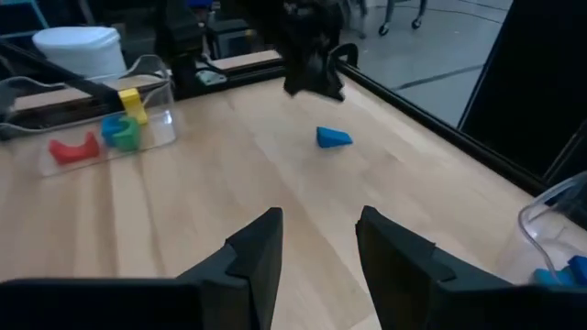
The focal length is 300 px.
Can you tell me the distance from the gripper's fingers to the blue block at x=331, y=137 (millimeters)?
About 408 mm from the blue block at x=331, y=137.
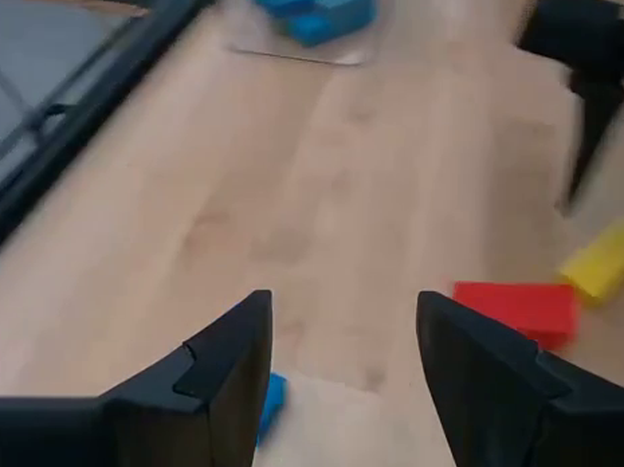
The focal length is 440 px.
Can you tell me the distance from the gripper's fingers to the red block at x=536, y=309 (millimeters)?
About 167 mm from the red block at x=536, y=309.
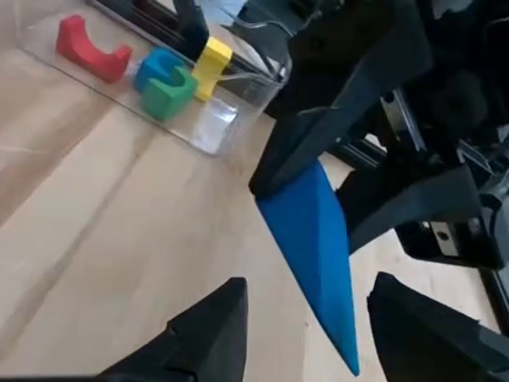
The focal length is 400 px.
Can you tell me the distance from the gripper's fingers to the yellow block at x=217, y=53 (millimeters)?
About 386 mm from the yellow block at x=217, y=53.
